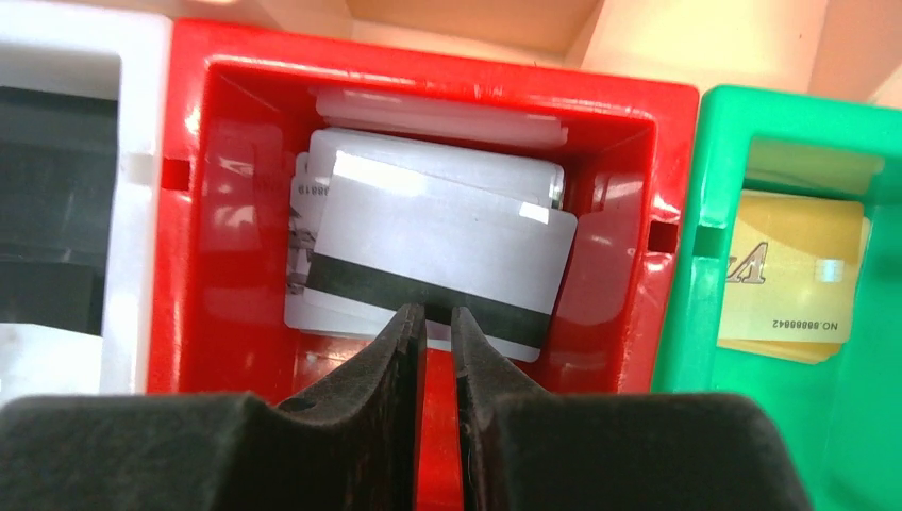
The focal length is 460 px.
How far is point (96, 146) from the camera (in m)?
0.160
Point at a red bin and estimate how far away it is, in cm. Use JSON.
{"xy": [249, 73], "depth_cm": 10.4}
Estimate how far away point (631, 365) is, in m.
0.107
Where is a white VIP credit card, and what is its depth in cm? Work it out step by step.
Position in the image: (427, 240)
Endpoints: (320, 226), (556, 291)
Span in pixels = sqrt((556 - 320)^2 + (291 - 226)^2) = 245 px
True span ≈ 8.5 cm
Depth = focal length * true span / span in pixels = 460 * 8.5 / 245 = 16.0 cm
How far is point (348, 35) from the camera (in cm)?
16.4
